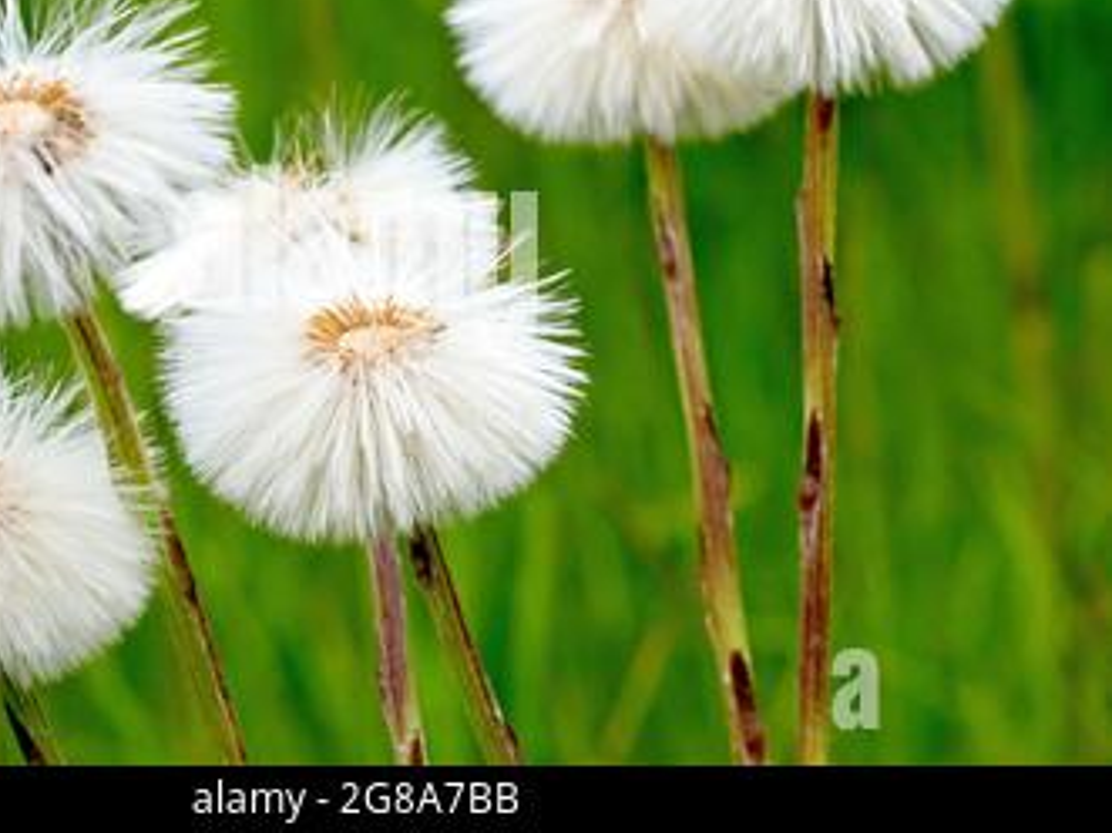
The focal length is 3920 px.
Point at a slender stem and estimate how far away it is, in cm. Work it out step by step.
Location: (818, 418)
Endpoints: (811, 760), (824, 95)
Size in the image = sqrt((824 - 811)**2 + (760 - 95)**2) = 665 px
Real size ~ 7.1 cm
Depth = focal length * real size / size in the image = 3920 * 7.1 / 665 = 41.9 cm
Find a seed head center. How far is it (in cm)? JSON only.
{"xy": [21, 115], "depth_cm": 39.8}
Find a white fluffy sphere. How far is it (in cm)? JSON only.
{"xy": [5, 149], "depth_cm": 39.5}
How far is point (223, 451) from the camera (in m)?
0.38
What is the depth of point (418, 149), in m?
0.43
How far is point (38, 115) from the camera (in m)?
0.40
